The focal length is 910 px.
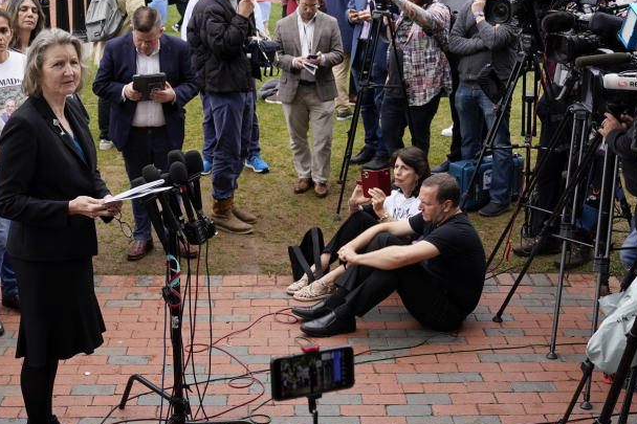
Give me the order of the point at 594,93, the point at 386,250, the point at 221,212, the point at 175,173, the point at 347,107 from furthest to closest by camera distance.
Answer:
the point at 347,107
the point at 221,212
the point at 386,250
the point at 594,93
the point at 175,173

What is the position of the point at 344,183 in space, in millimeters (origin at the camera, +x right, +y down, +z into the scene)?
(233, -259, 8279)

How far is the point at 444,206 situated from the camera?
6081 millimetres

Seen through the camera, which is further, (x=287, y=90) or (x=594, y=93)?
(x=287, y=90)

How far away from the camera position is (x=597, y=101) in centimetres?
522

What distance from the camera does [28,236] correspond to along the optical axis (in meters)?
4.33

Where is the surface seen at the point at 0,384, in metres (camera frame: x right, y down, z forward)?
(-1.94, 1.06, 5.48)

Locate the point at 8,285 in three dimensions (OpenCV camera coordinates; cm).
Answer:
(-224, 53, 649)

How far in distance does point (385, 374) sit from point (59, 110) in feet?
8.55

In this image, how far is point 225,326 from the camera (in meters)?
6.36

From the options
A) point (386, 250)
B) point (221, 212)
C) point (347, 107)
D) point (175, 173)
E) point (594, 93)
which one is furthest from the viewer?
point (347, 107)

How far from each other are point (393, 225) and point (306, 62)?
7.91ft

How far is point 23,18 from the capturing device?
21.7 ft

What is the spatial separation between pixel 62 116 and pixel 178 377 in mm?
1453

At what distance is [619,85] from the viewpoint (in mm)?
4389

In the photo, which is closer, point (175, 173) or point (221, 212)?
point (175, 173)

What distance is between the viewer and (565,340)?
623 centimetres

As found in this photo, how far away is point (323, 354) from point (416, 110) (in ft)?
19.3

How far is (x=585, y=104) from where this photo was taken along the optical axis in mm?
5474

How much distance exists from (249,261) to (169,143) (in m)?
1.18

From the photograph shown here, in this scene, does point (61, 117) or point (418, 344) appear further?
point (418, 344)

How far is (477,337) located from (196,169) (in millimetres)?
2708

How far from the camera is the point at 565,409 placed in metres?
5.36
